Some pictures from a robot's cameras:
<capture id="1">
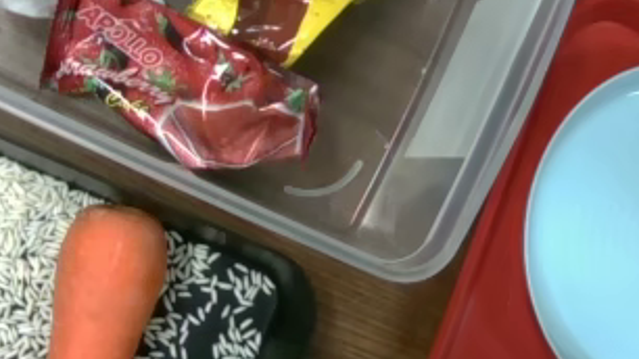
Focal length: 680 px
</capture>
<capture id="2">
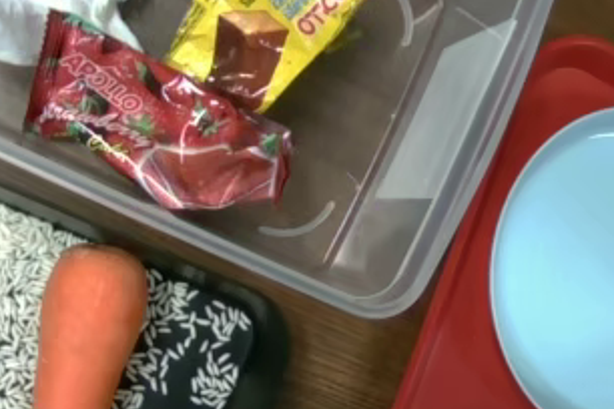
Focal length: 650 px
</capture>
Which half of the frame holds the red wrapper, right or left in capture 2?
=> Left.
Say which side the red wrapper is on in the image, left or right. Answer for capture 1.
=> Left.
